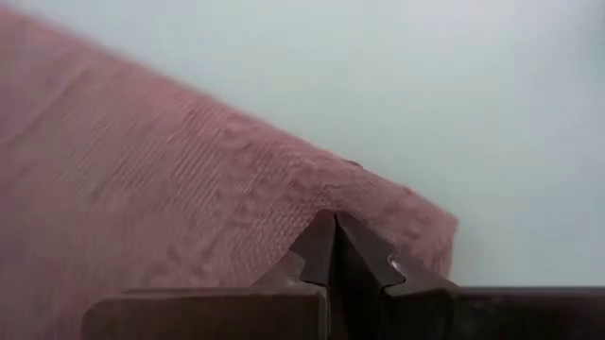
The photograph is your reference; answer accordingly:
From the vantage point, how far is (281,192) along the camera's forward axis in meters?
0.113

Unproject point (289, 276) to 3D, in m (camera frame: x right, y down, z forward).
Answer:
(-0.003, 0.021, 0.062)

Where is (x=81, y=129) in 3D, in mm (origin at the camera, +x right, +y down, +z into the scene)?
(-84, -16, 114)

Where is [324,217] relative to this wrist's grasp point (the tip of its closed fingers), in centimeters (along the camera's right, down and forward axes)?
(-0.4, -0.5, -1.1)

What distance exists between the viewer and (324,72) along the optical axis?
130 millimetres

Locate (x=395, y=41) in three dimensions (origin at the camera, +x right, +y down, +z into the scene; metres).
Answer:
(0.041, -0.060, 0.138)

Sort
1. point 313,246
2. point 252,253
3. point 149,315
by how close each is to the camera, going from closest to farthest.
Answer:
point 149,315
point 313,246
point 252,253

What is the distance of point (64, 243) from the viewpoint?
10.5 cm

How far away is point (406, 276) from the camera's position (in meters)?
0.062

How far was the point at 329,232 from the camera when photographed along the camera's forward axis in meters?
0.086

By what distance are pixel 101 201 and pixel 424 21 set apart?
15.6cm

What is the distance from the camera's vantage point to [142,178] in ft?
0.366

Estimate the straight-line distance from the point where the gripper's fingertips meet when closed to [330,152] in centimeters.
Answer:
2.8

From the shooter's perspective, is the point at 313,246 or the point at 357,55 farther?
the point at 357,55

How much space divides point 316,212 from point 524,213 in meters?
0.082

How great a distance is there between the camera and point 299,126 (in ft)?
0.398

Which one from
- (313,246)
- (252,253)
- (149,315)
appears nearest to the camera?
(149,315)

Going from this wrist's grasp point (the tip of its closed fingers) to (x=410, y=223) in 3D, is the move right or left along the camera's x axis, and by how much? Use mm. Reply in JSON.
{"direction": "right", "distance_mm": 29}

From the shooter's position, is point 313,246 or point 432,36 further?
point 432,36

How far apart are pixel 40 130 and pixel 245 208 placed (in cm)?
8.1

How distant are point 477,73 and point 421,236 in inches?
3.16

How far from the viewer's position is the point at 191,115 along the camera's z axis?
11.8 cm

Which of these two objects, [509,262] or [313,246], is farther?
[509,262]

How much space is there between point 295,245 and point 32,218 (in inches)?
3.79

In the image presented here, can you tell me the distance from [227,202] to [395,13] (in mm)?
115

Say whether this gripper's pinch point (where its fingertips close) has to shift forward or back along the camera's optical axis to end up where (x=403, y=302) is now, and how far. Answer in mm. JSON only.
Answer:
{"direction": "back", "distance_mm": 60}

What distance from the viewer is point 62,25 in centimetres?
12.3
